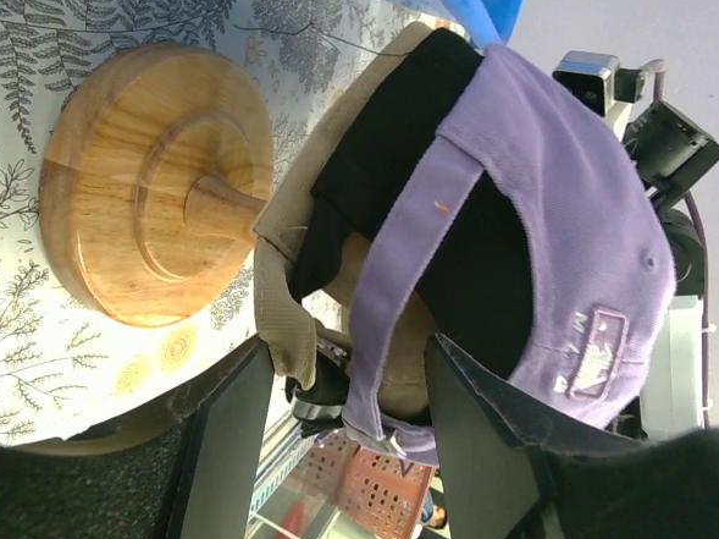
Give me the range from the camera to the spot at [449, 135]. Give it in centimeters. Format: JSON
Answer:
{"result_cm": 14.3}
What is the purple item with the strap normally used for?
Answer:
It is worn on the head, for example to shade the face from the sun.
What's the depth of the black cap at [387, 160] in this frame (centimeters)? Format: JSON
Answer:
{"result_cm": 15.1}
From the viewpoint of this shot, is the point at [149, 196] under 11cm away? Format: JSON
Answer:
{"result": false}
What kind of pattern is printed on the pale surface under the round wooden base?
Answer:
It has a botanical pattern of ferns, leafy sprigs and flowers.
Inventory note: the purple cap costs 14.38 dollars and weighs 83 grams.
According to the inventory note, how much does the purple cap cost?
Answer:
The purple cap costs 14.38 dollars.
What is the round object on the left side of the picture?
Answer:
a wooden base of a stand
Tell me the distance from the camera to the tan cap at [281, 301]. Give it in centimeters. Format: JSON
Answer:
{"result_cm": 14.1}
